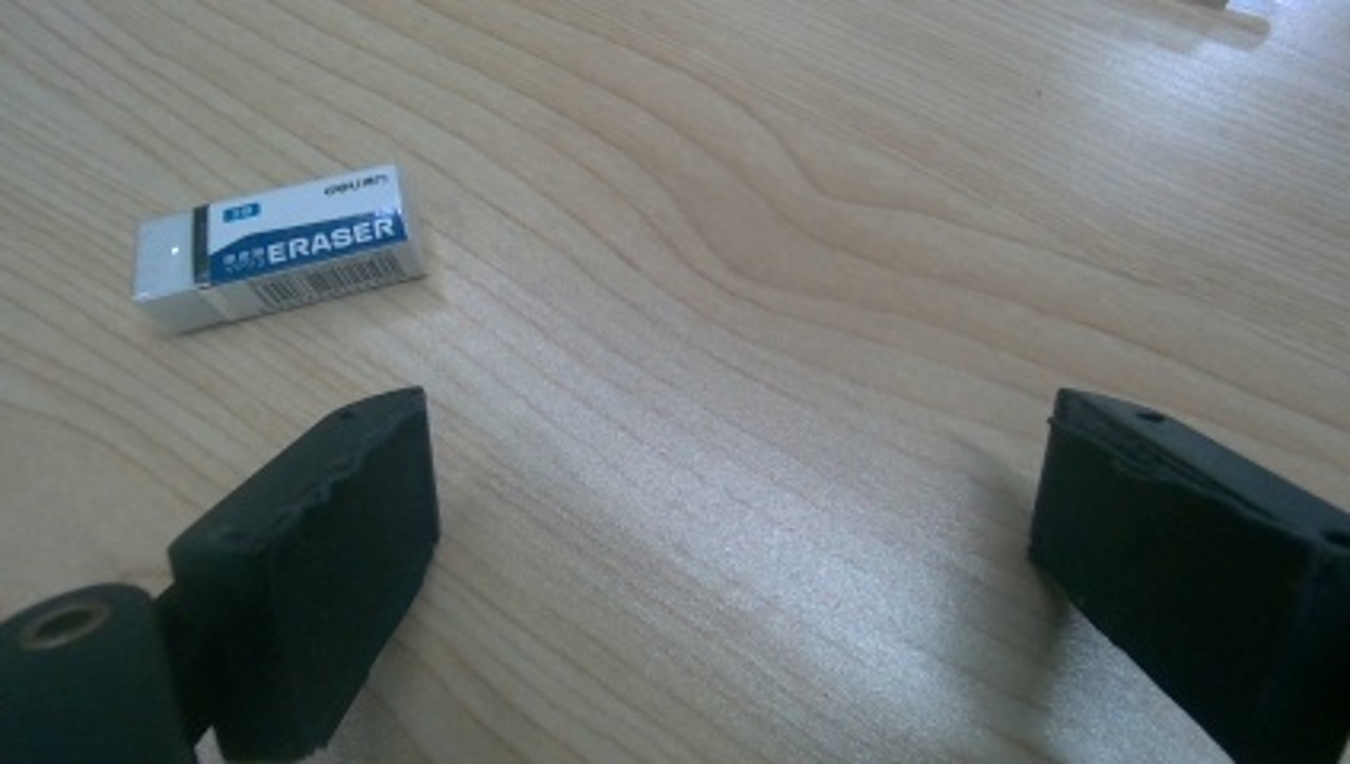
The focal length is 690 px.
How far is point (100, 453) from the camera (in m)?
0.11
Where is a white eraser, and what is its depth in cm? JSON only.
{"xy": [275, 249], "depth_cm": 11.1}
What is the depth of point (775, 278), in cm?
12.2
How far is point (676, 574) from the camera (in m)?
0.10
